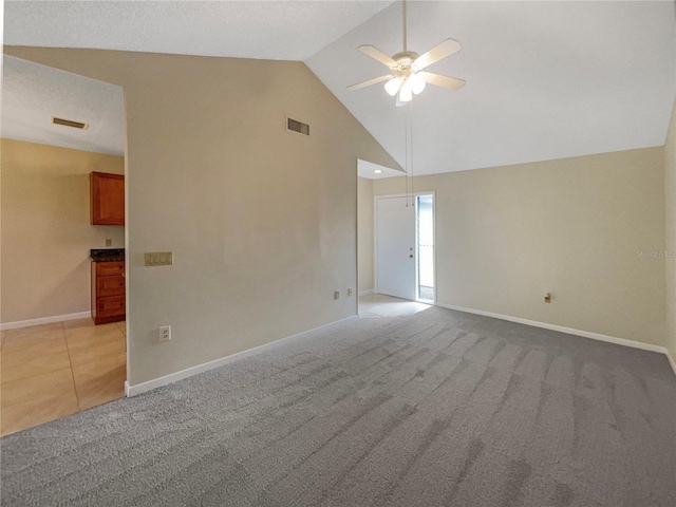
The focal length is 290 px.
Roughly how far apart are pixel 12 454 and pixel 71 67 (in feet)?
8.73

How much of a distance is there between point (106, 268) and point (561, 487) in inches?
218

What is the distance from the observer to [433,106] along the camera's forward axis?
148 inches

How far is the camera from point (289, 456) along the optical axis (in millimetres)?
1770

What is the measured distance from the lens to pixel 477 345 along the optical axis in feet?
11.5

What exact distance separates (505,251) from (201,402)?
15.1ft

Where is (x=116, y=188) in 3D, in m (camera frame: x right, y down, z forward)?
(-3.47, -1.02, 4.50)

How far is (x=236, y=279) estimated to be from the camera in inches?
121

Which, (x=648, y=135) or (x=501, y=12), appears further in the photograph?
(x=648, y=135)

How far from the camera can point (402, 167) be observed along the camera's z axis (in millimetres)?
5457

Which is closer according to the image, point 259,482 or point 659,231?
point 259,482

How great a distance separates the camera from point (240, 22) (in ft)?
7.80

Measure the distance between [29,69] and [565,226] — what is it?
5.87 meters

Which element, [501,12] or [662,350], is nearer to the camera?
[501,12]

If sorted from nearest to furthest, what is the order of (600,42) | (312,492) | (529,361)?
(312,492) → (600,42) → (529,361)

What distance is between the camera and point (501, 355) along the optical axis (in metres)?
3.23

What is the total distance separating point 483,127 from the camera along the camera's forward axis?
391cm

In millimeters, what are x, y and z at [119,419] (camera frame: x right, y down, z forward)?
(-1618, 1234, 2127)

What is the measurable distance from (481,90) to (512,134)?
93 centimetres

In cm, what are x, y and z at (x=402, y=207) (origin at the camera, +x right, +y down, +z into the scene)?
(134, -95, 592)

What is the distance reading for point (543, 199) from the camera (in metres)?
4.20

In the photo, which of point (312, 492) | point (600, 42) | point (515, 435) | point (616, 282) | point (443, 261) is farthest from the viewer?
point (443, 261)

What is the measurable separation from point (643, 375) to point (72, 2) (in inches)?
215
